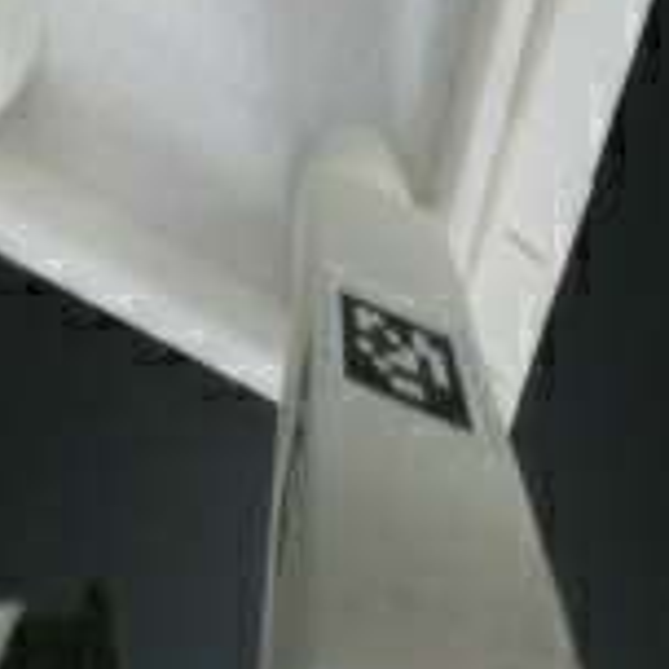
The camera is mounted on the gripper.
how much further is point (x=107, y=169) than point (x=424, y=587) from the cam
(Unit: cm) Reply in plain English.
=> Around 11.4 cm, I think.
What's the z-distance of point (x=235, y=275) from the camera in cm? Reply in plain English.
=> The camera is 19.9 cm from point (x=235, y=275).
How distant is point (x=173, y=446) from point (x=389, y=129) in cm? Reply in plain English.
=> Roughly 8.4 cm in a straight line.
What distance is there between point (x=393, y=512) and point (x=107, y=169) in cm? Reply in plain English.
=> Roughly 13.3 cm in a straight line.
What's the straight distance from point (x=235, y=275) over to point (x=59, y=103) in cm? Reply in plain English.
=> Close to 5.3 cm.
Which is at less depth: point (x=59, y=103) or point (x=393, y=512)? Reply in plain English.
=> point (x=393, y=512)
